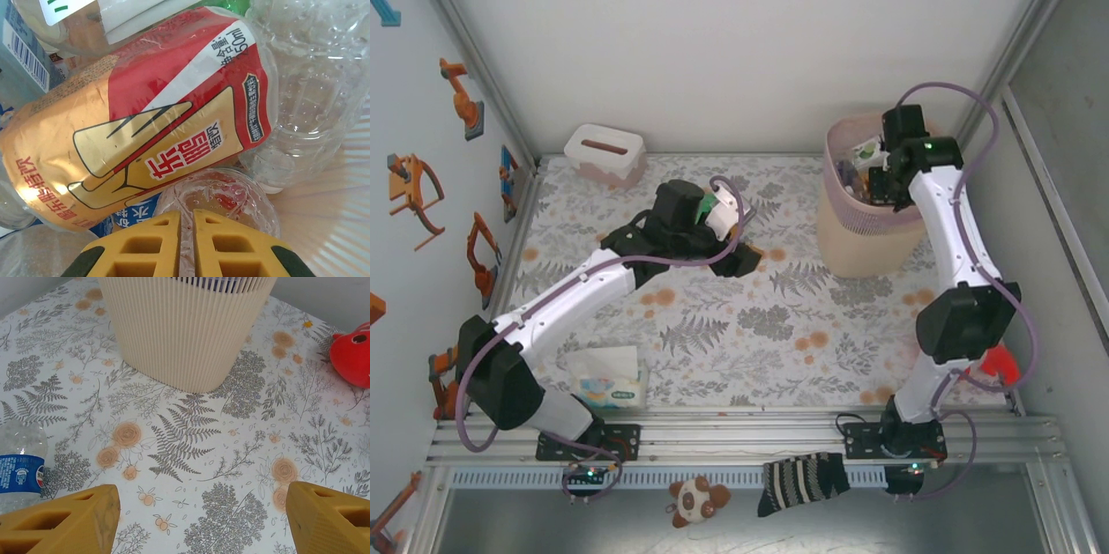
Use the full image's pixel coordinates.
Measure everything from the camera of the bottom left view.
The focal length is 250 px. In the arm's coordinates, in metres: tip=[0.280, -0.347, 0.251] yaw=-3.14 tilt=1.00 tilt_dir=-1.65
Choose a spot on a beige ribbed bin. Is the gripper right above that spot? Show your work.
Beige ribbed bin: pixel (188, 322)
Going straight down, the gripper lands at: (178, 537)
Offset right in the image ≈ -0.003 m
Offset up in the image ≈ 0.205 m
Image right, in the arm's axes = (cos(yaw), sin(yaw)) = (cos(-3.14), sin(-3.14)) = (-1.000, -0.002)
Image up, in the arm's axes = (-sin(yaw), cos(yaw)) = (0.002, -1.000)
Move = offset right × image right + offset up × image up = -0.003 × (-1.000, -0.002) + 0.205 × (0.002, -1.000) = (0.003, -0.205) m
Goal = tip + move = (0.280, -0.347) + (0.003, -0.205) = (0.283, -0.552) m
Distance to move = √(0.003² + (-0.205)²) = 0.205 m
Lined up (within 0.02 m)? 0.205 ≥ 0.02, so no
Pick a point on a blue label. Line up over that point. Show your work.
Blue label: pixel (19, 469)
Going straight down, the gripper lands at: (178, 537)
Offset right in the image ≈ -0.179 m
Offset up in the image ≈ 0.061 m
Image right, in the arm's axes = (cos(yaw), sin(yaw)) = (cos(-3.14), sin(-3.14)) = (-1.000, -0.002)
Image up, in the arm's axes = (-sin(yaw), cos(yaw)) = (0.002, -1.000)
Move = offset right × image right + offset up × image up = -0.179 × (-1.000, -0.002) + 0.061 × (0.002, -1.000) = (0.179, -0.061) m
Goal = tip + move = (0.280, -0.347) + (0.179, -0.061) = (0.459, -0.408) m
Distance to move = √(0.179² + (-0.061)²) = 0.189 m
Lined up before moving (within 0.02 m)? 0.189 ≥ 0.02, so no
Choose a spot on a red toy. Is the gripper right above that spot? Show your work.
Red toy: pixel (366, 354)
Going straight down, the gripper lands at: (178, 537)
Offset right in the image ≈ 0.297 m
Offset up in the image ≈ 0.262 m
Image right, in the arm's axes = (cos(yaw), sin(yaw)) = (cos(-3.14), sin(-3.14)) = (-1.000, -0.002)
Image up, in the arm's axes = (-sin(yaw), cos(yaw)) = (0.002, -1.000)
Move = offset right × image right + offset up × image up = 0.297 × (-1.000, -0.002) + 0.262 × (0.002, -1.000) = (-0.296, -0.263) m
Goal = tip + move = (0.280, -0.347) + (-0.296, -0.263) = (-0.016, -0.610) m
Distance to move = √((-0.296)² + (-0.263)²) = 0.396 m
Lined up (within 0.02 m)? 0.396 ≥ 0.02, so no
